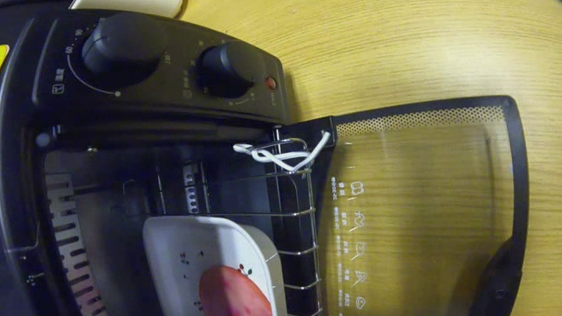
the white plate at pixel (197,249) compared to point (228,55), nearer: point (228,55)
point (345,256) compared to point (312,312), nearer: point (312,312)
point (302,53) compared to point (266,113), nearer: point (266,113)
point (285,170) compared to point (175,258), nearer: point (285,170)
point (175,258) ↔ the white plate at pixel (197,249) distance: 3 cm
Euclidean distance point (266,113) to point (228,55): 5 cm
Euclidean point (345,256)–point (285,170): 10 cm
